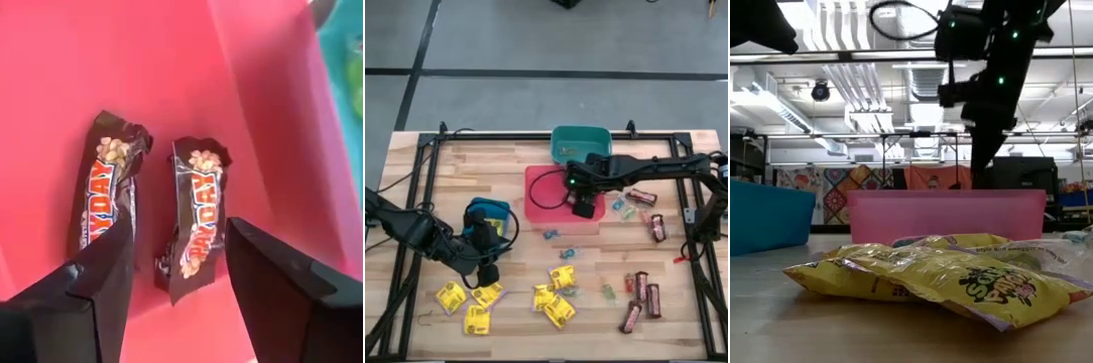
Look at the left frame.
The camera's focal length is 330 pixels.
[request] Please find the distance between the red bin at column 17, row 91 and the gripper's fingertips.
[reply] 134mm
